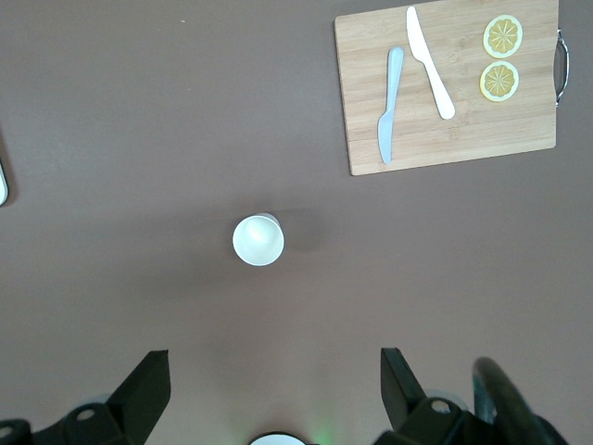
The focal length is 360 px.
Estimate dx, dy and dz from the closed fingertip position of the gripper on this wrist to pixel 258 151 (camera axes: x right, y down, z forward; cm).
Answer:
(-5.4, -17.7, 42.0)

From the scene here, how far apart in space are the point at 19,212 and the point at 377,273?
24.48 inches

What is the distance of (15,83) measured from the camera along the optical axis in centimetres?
56.0

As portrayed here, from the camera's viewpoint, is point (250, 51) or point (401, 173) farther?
point (401, 173)

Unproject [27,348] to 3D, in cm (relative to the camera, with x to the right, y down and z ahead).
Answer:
(-50.1, 22.9, 65.6)

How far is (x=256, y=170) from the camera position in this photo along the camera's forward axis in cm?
59.0

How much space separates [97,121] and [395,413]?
2.023 feet

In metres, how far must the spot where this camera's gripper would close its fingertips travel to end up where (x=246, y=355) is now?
0.54

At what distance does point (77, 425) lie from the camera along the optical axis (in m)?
0.10

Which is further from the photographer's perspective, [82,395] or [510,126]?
[82,395]

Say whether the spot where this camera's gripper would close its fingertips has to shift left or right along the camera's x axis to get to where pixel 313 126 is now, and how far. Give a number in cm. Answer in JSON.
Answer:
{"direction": "right", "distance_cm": 3.5}

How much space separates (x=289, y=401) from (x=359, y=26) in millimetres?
661

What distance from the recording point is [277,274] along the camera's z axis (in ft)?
2.06

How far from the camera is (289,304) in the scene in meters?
0.64

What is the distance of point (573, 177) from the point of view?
1.935 ft

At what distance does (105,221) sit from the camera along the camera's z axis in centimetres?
60.7

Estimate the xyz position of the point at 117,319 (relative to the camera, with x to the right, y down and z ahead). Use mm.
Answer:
(-328, 173, 644)

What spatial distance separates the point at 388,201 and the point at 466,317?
260 mm

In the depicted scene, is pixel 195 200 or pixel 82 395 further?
pixel 82 395

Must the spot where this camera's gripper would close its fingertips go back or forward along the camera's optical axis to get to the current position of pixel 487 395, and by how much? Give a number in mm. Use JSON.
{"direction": "back", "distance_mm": 54}

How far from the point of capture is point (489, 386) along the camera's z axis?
4.52 inches

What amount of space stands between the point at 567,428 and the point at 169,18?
1023 millimetres

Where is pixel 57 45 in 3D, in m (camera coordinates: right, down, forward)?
(-0.372, -0.275, 0.548)

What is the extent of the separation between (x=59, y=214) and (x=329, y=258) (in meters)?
0.47

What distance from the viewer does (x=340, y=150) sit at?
583 millimetres
